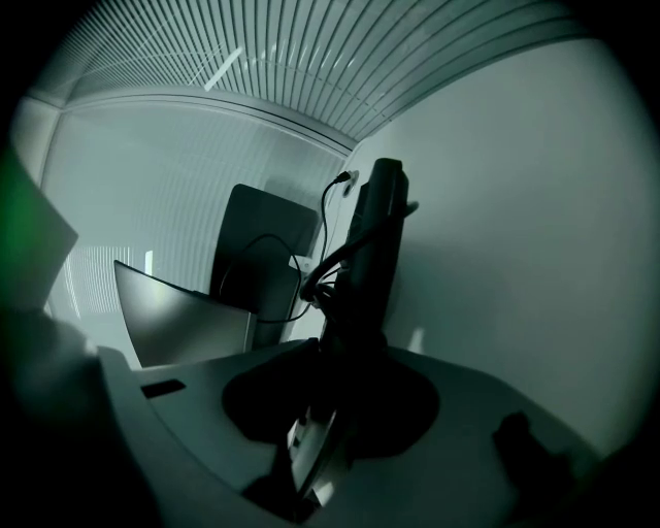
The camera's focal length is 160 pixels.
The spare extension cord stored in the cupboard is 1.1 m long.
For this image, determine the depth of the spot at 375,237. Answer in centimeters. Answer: 9.2 centimeters.
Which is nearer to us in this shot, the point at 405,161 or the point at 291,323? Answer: The point at 405,161.
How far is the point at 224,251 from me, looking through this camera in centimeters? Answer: 35.0 centimeters.
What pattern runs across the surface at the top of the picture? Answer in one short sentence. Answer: It has a pattern of many narrow parallel lines, like slats.
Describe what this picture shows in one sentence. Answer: A dim, greenish fisheye view shows dark equipment with cables on a surface in front of pale walls, beneath a slatted ceiling.
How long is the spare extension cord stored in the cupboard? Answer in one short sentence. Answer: The spare extension cord is 1.1 m long.
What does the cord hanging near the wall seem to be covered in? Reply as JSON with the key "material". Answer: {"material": "plastic or rubber"}
